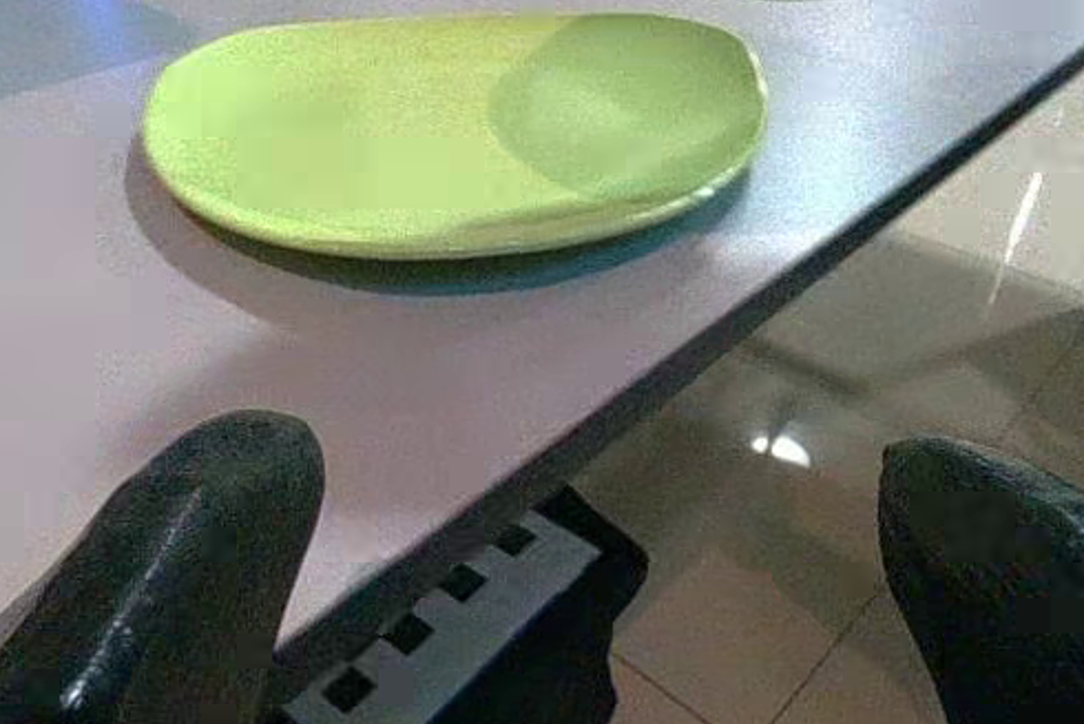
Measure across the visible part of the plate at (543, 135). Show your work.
Actual size ≈ 19.8 cm
Endpoints: (147, 146), (761, 129)
Size in pixels = √((761 − 147)² + (146 − 129)²) = 614 px
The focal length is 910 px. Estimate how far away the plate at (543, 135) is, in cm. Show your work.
Depth = focal length × actual size / size in pixels = 910 × 19.8 / 614 = 29.3 cm
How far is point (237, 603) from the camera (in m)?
0.08
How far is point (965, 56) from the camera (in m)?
0.38
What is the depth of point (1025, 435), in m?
1.20
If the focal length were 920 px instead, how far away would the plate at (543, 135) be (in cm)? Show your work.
Depth = focal length × actual size / size in pixels = 920 × 19.8 / 614 = 29.7 cm
